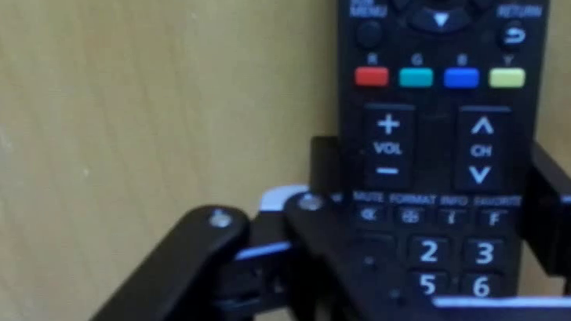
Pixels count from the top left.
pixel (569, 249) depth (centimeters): 12.8
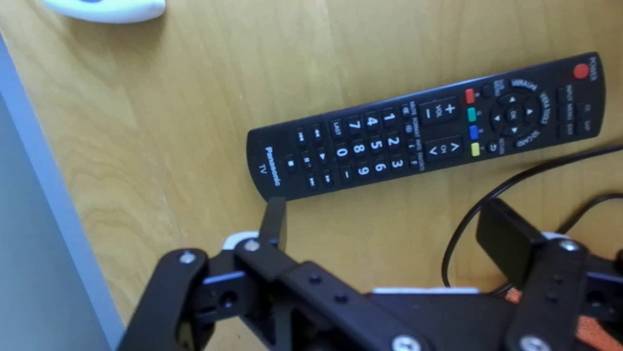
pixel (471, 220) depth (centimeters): 24.9
